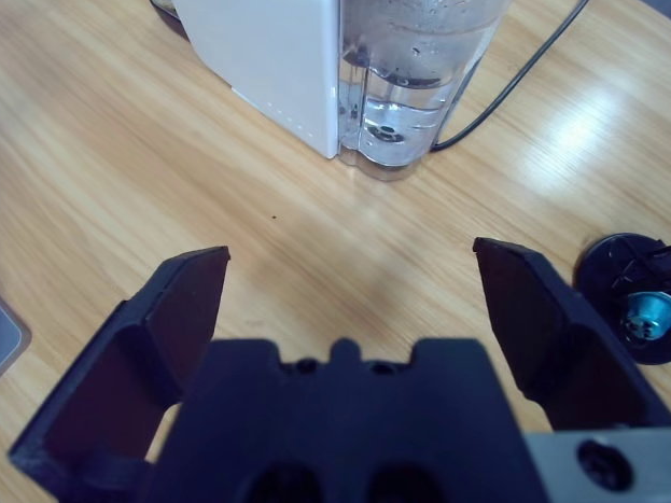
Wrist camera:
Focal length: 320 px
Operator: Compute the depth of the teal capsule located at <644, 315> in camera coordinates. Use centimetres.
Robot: about 22.0 centimetres
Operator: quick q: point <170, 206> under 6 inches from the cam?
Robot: no
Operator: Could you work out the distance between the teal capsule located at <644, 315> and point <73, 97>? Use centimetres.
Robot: about 52.8 centimetres
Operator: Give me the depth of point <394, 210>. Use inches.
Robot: about 11.1 inches
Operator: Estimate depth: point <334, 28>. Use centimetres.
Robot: about 17.7 centimetres
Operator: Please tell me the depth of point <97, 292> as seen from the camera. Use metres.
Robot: about 0.261 metres
